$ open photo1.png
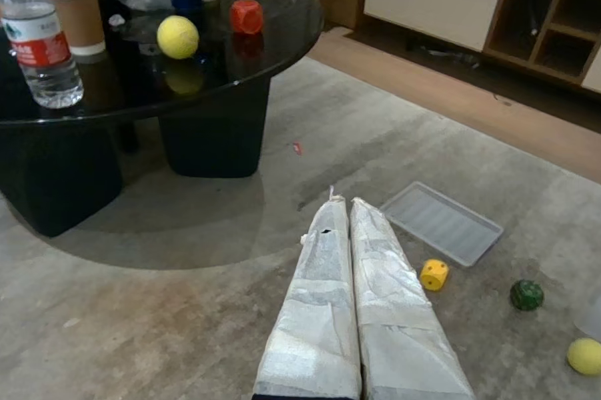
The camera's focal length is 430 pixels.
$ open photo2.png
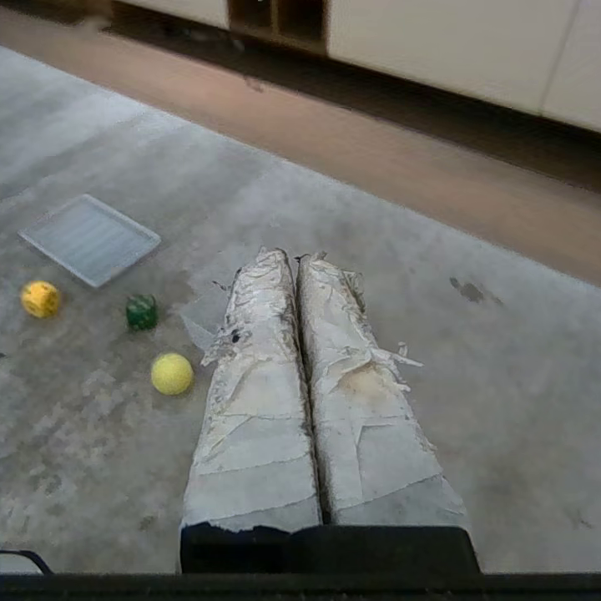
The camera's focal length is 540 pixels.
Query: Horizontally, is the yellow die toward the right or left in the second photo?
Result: left
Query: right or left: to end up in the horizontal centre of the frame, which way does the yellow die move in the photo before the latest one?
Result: left
